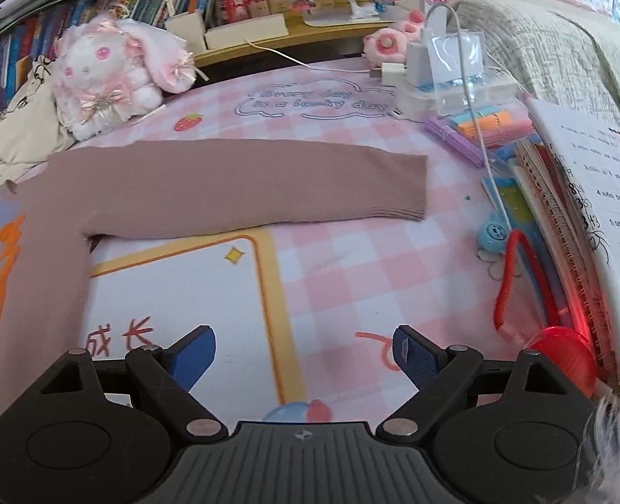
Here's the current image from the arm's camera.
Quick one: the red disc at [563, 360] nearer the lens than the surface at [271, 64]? yes
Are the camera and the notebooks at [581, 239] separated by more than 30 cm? no
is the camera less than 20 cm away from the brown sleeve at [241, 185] no
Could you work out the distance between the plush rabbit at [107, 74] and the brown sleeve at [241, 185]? 28.2 cm
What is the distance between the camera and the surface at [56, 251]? 25.4 cm
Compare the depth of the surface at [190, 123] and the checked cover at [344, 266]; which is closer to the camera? the checked cover at [344, 266]
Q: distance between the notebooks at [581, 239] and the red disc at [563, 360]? 8.2 cm
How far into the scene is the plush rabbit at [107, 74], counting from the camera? 33.6 cm
